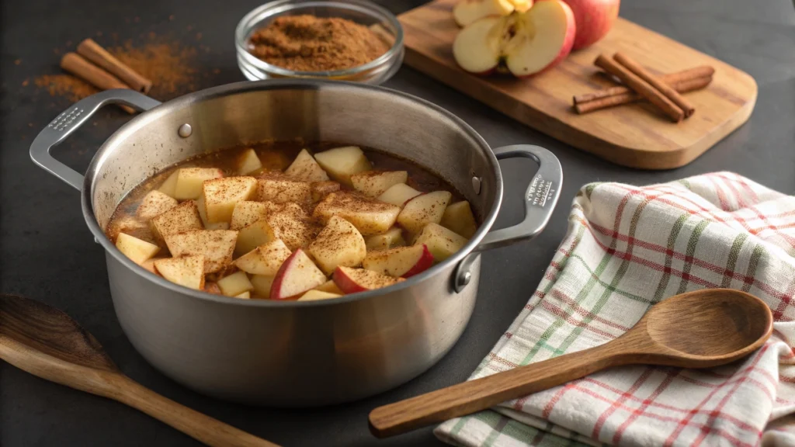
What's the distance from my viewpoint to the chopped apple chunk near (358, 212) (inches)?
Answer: 26.7 inches
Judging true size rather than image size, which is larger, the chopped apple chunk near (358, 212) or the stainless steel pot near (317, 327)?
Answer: the stainless steel pot
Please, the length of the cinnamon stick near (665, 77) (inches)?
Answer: 3.8 inches
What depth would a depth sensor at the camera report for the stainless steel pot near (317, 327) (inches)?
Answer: 22.5 inches
